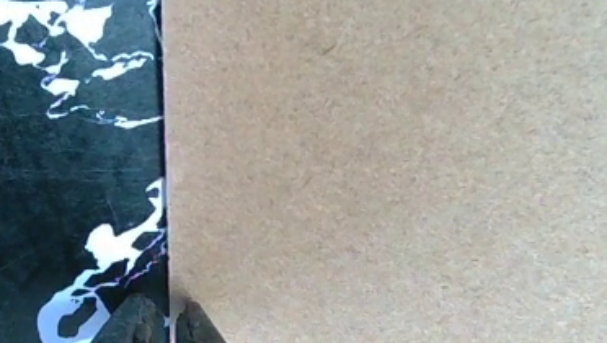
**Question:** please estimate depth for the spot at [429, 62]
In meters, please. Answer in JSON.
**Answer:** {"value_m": 0.131}

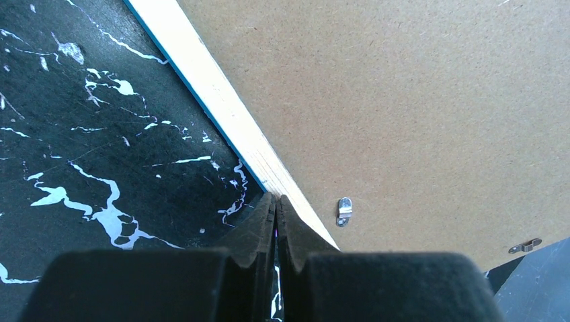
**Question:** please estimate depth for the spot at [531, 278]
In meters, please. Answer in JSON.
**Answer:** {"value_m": 0.364}

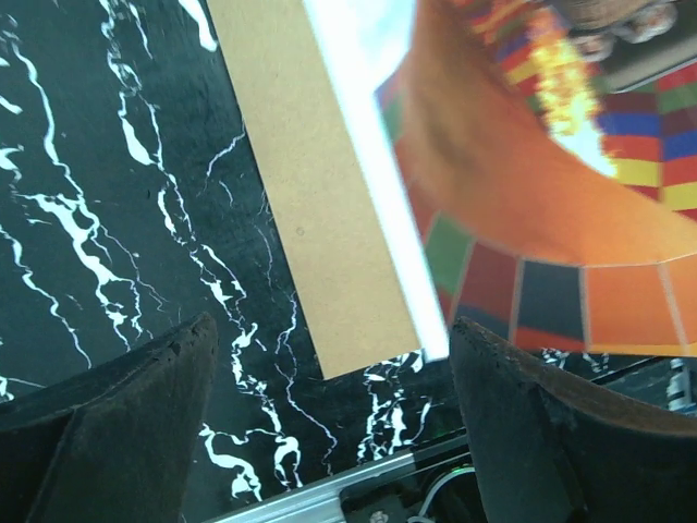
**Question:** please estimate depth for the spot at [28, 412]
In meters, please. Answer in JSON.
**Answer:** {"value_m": 0.072}

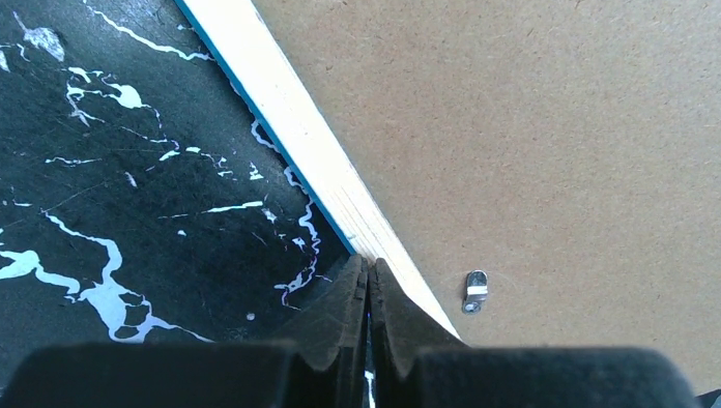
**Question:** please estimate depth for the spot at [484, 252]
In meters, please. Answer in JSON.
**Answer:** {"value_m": 0.189}

